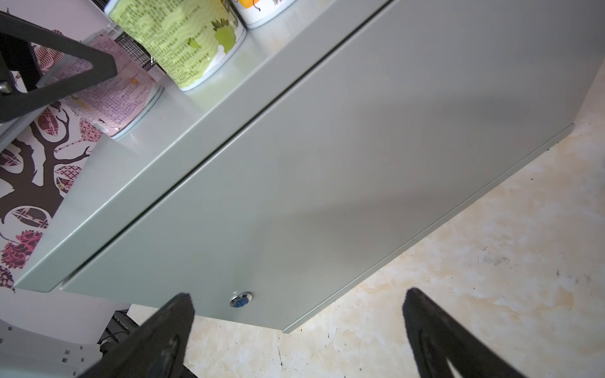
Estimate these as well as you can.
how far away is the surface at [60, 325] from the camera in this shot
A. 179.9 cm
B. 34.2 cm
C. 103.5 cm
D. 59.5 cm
D
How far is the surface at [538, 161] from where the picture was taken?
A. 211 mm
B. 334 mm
B
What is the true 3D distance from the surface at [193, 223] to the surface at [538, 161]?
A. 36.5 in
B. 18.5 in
B
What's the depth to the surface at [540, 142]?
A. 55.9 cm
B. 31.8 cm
B
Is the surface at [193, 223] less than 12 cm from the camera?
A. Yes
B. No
B
